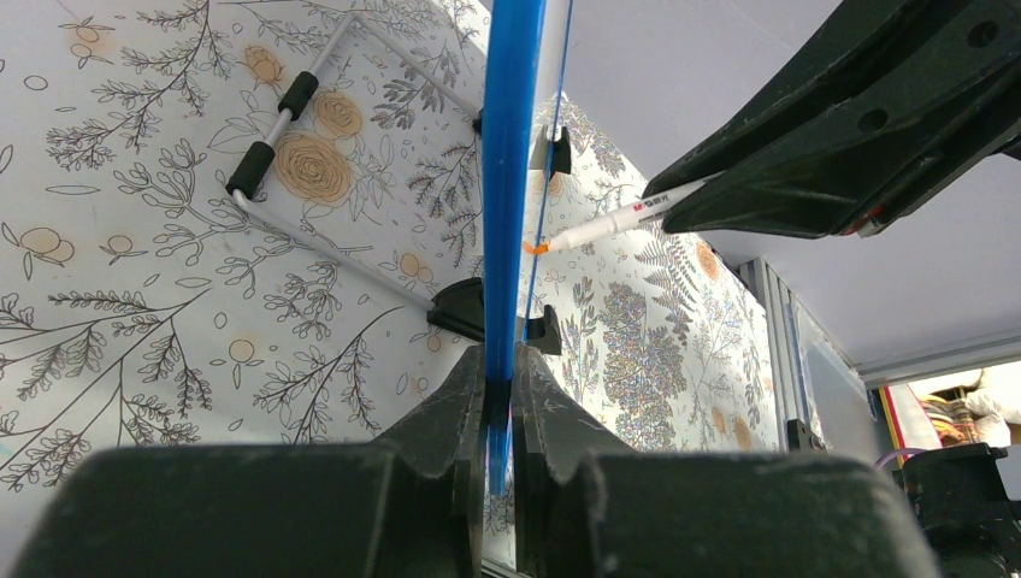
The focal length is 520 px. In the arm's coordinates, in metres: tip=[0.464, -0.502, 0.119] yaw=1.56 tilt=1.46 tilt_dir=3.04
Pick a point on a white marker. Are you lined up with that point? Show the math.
White marker: pixel (643, 211)
Going straight down, the gripper lands at: (350, 434)
Gap right in the image: about 0.059 m
Gap up in the image: about 0.080 m
Image right, in the arm's axes = (cos(yaw), sin(yaw)) = (cos(1.56), sin(1.56)) = (0.011, 1.000)
Image up, in the arm's axes = (-sin(yaw), cos(yaw)) = (-1.000, 0.011)
Move = gap right * image right + gap up * image up = 0.059 * (0.011, 1.000) + 0.080 * (-1.000, 0.011) = (-0.079, 0.060) m
Goal = tip + move = (0.464, -0.502) + (-0.079, 0.060) = (0.385, -0.442) m
Distance to move = sqrt((-0.079)^2 + 0.060^2) = 0.099 m
Lined up (within 0.02 m)? 0.099 >= 0.02, so no
